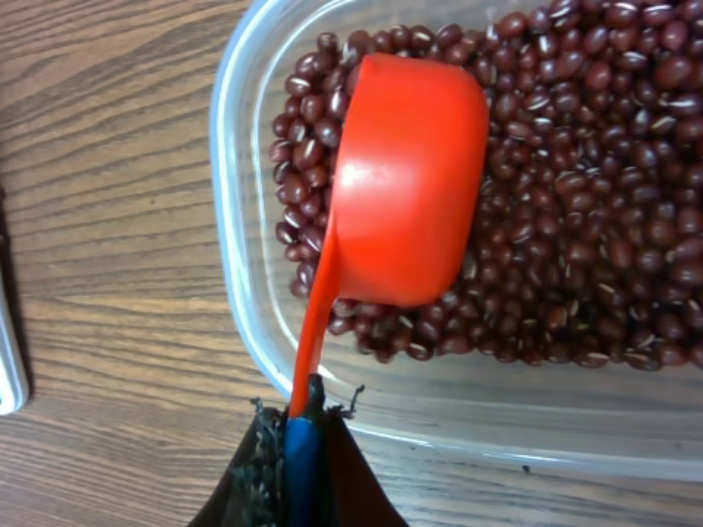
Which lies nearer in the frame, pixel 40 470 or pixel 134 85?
pixel 134 85

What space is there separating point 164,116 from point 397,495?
190mm

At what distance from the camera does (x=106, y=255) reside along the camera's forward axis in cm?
22.4

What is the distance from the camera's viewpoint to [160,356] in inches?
8.75

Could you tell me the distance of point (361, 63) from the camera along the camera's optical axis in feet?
0.367

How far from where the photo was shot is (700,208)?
0.375 feet

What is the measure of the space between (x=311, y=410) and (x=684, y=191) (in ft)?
0.322

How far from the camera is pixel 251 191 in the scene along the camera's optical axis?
4.66 inches

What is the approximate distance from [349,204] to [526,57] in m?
0.064

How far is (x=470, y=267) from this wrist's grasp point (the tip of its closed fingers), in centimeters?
6.0

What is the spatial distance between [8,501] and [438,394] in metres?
0.275

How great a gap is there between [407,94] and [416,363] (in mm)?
115

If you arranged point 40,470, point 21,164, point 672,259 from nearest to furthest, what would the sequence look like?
point 672,259, point 21,164, point 40,470

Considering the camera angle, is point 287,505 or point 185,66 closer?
point 287,505

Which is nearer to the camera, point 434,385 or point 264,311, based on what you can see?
point 264,311

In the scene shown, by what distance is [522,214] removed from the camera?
0.399 feet

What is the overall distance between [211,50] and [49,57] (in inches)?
3.65

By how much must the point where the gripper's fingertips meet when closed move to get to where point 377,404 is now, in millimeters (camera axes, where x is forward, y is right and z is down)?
(99, 18, 23)

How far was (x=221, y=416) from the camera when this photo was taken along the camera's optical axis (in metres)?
0.217

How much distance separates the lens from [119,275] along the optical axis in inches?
8.78

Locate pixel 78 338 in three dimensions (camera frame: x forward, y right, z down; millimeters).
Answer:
(237, -143, 40)

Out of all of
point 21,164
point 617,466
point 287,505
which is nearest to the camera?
point 287,505

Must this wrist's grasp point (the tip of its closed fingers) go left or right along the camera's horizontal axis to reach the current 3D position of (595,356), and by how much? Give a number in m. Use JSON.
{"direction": "right", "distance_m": 0.068}

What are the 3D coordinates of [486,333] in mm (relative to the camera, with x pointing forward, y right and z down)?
(125, 34, 18)

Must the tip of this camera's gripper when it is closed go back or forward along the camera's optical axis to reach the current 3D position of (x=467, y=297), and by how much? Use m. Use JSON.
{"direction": "forward", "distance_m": 0.030}

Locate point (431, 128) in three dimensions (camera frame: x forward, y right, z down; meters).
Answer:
(0.097, 0.016, -0.027)

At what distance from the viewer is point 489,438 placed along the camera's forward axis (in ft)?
0.597
